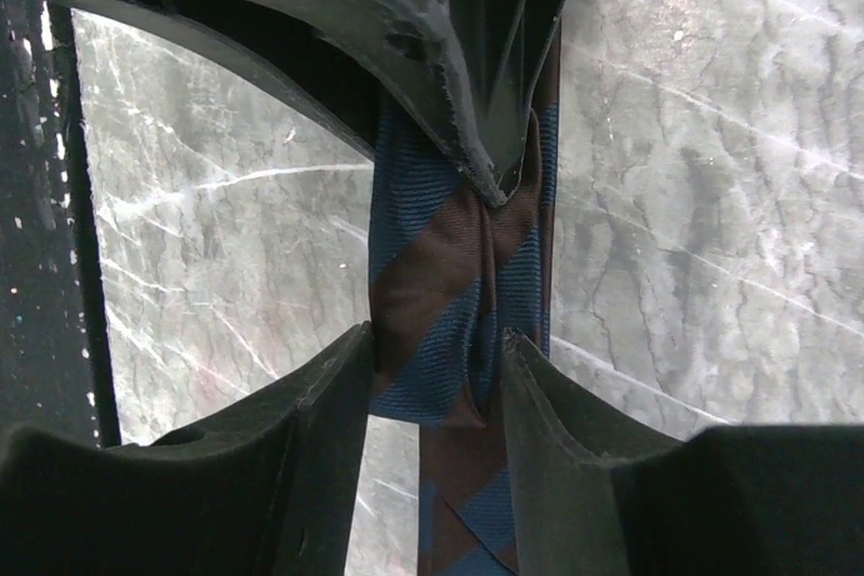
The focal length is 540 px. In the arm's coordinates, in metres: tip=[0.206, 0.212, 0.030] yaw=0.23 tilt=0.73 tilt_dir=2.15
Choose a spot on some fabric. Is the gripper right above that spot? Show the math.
Fabric: at (462, 254)
Going straight down, the gripper lands at: (434, 341)
Gap right in the image ≈ 0.009 m
Gap up in the image ≈ 0.025 m
Image right, in the arm's axes = (cos(yaw), sin(yaw)) = (cos(0.23), sin(0.23)) = (0.974, 0.228)
Image up, in the arm's axes = (-sin(yaw), cos(yaw)) = (-0.228, 0.974)
Move = gap right · image right + gap up · image up = 0.009 · (0.974, 0.228) + 0.025 · (-0.228, 0.974) = (0.003, 0.026) m
Goal = tip + move = (0.206, 0.212) + (0.003, 0.026) = (0.209, 0.238) m
Distance to move = √(0.003² + 0.026²) = 0.026 m
Lined up (within 0.02 m)? 0.026 ≥ 0.02, so no
